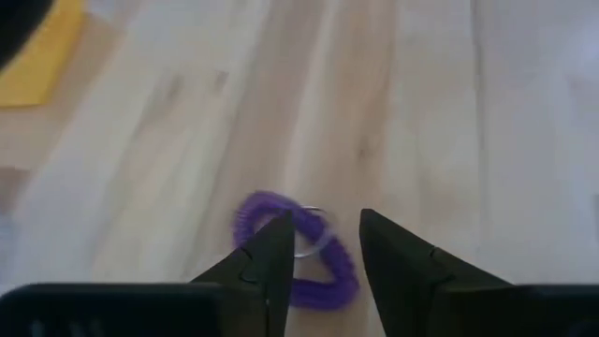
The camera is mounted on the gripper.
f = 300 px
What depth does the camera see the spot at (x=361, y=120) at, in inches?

6.2 inches

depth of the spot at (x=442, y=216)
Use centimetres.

13.2 centimetres

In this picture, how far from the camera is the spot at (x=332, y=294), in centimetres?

11.7 centimetres

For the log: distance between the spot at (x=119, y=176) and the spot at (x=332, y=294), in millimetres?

121 millimetres

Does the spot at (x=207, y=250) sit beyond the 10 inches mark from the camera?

no

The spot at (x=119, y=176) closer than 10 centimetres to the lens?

no

